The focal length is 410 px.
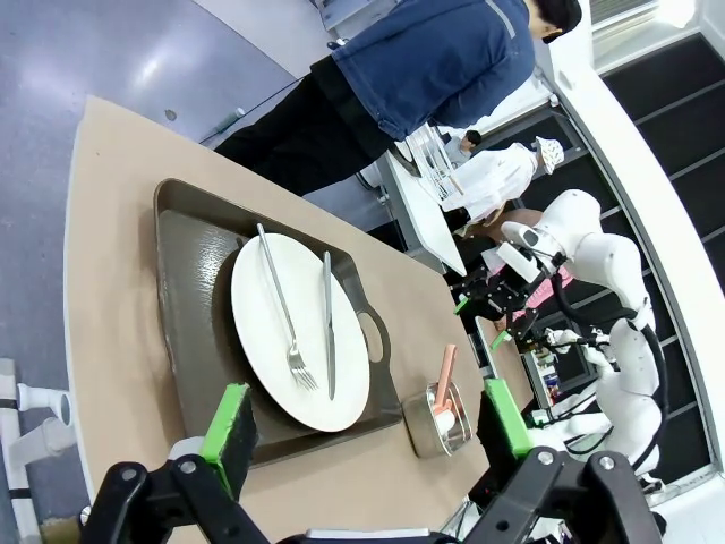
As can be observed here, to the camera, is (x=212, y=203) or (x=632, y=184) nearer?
(x=212, y=203)

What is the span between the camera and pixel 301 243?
575 mm

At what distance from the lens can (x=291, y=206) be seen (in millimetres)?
637

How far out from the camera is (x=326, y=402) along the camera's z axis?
18.65 inches

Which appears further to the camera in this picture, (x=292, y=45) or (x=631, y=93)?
(x=631, y=93)

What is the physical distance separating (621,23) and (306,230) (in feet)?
15.426

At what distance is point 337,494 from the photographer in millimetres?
430

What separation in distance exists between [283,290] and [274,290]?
0.023 m

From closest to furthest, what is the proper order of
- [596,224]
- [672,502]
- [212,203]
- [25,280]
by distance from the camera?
[212,203]
[596,224]
[25,280]
[672,502]

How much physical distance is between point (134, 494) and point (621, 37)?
203.53 inches

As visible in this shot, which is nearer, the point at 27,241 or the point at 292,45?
the point at 27,241

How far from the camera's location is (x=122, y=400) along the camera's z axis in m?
0.268

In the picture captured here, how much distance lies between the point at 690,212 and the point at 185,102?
444.3cm

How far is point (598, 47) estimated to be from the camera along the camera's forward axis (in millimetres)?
3471

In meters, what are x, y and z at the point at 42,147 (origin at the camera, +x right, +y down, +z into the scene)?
(-1.067, -0.436, 1.032)

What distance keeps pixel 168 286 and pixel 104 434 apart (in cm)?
15.5

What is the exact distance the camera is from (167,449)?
0.925 feet

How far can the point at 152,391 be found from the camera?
296 mm

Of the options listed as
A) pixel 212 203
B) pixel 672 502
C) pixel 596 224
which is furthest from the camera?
pixel 672 502

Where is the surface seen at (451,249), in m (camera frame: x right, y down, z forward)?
(0.387, -0.122, 1.744)

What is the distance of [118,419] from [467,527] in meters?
1.029

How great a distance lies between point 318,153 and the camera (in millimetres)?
1145

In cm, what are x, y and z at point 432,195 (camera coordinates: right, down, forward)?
(32.7, -38.3, 186.3)
